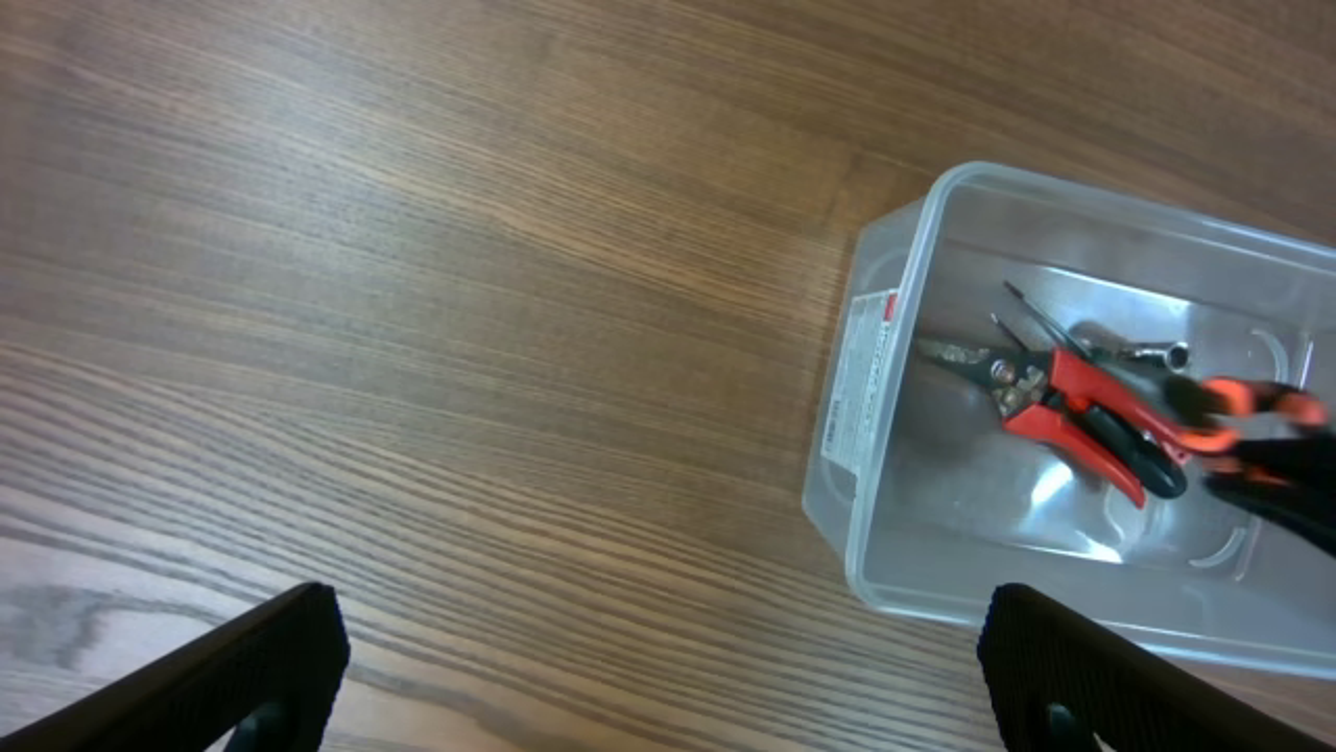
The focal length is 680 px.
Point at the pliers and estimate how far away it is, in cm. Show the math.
Location: (1065, 404)
Edge pixels: (959, 342), (1185, 477)
Size in pixels = √((1185 − 959)² + (477 − 342)²) = 263 px
Real size ≈ 14.6 cm
Distance from the camera = focal length × real size ÷ size in pixels = 680 × 14.6 ÷ 263 = 37.7 cm
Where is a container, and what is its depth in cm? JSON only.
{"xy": [952, 510], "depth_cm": 38.0}
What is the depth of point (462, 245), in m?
0.336
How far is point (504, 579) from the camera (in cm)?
35.3
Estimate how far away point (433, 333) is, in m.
0.338
